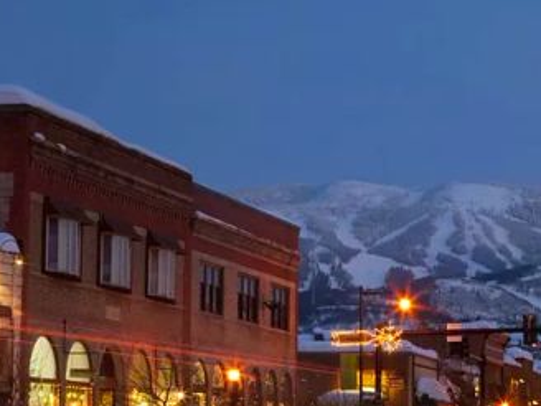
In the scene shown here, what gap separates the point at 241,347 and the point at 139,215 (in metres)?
11.6

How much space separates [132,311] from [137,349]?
4.45ft

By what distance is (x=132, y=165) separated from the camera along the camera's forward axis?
52.4m

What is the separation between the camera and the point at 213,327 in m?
59.9

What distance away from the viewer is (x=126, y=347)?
52.1 meters

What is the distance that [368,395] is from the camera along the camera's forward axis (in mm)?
79700

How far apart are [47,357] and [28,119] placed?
757cm

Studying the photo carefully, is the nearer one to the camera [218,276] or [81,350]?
[81,350]

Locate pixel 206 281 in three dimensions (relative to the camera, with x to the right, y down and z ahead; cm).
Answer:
(-248, 306, 5989)

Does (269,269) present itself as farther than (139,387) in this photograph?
Yes

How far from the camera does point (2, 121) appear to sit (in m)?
45.3

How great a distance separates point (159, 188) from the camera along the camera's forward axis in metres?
54.3

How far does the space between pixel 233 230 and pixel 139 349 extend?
10134 mm

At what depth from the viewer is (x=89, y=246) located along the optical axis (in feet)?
163

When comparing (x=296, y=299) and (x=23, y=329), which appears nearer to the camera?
(x=23, y=329)

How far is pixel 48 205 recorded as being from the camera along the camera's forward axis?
46.6 metres

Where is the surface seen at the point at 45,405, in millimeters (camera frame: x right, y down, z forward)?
(-6931, 6220, 47165)

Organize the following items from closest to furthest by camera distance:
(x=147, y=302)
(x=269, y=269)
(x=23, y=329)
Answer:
1. (x=23, y=329)
2. (x=147, y=302)
3. (x=269, y=269)

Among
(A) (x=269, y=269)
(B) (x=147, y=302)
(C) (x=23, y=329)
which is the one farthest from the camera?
(A) (x=269, y=269)

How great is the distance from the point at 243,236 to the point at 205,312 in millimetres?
5050

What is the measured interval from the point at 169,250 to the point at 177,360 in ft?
13.6

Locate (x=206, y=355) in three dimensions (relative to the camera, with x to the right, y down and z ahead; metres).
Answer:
(-2.44, 5.85, 58.94)

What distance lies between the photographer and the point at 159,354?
5463cm
